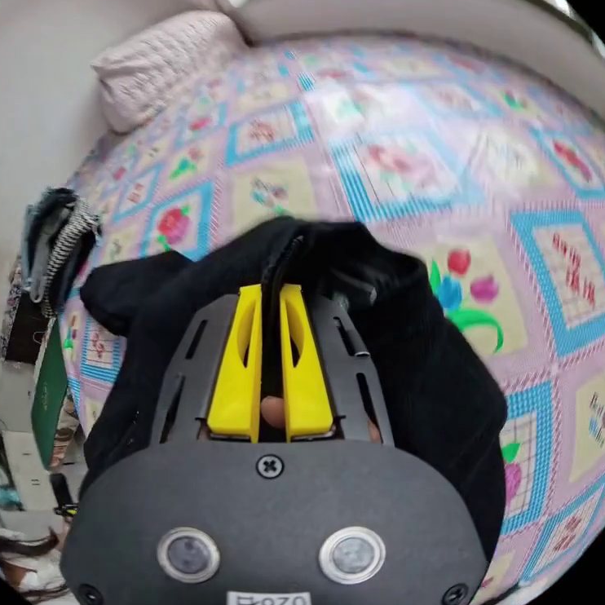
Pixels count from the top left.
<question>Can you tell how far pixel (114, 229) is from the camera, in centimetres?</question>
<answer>49.4</answer>
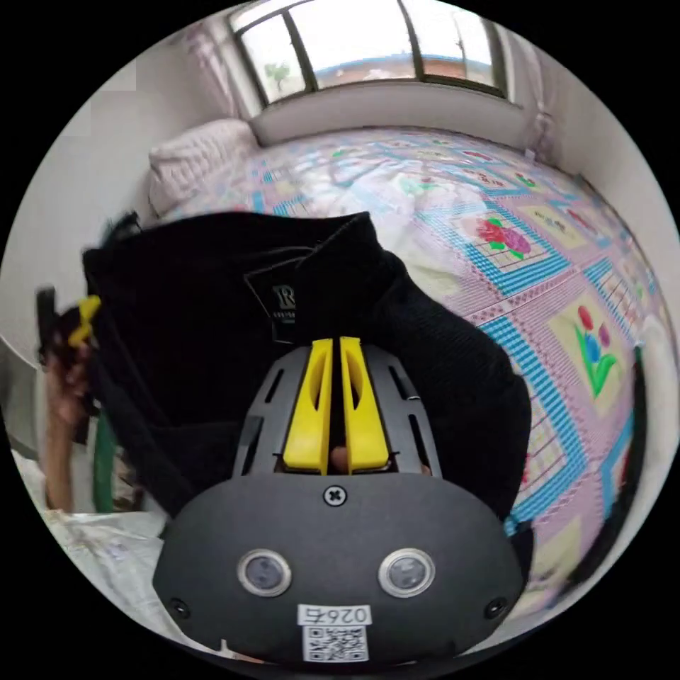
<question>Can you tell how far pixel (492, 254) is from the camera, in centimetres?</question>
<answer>24.3</answer>
